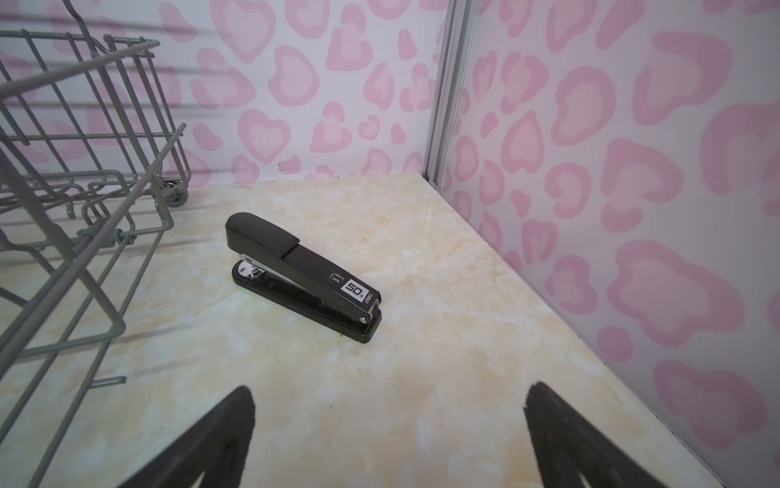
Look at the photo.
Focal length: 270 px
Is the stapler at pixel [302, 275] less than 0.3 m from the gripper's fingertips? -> yes
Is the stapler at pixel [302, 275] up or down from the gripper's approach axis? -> down
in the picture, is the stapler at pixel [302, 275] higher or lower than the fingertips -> higher
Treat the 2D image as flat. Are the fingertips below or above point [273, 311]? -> below
